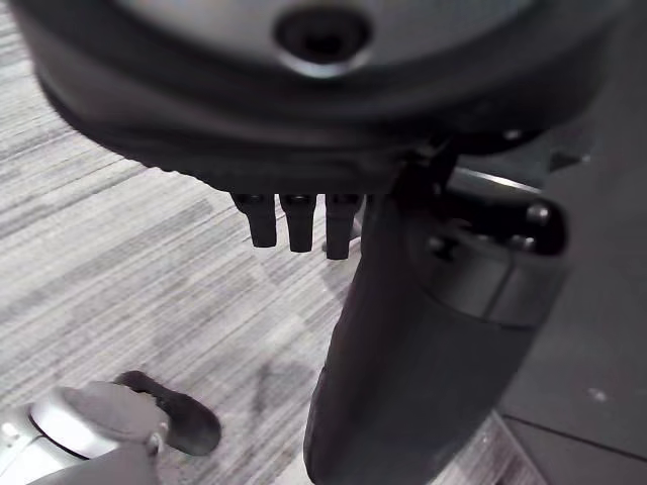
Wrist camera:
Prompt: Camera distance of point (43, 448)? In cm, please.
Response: 22.3 centimetres

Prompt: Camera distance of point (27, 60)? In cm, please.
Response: 53.8 centimetres

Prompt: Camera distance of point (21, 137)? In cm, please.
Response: 51.2 centimetres

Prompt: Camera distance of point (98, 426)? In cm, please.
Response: 24.8 centimetres

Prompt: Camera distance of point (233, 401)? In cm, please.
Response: 51.5 centimetres

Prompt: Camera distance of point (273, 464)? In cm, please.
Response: 51.4 centimetres

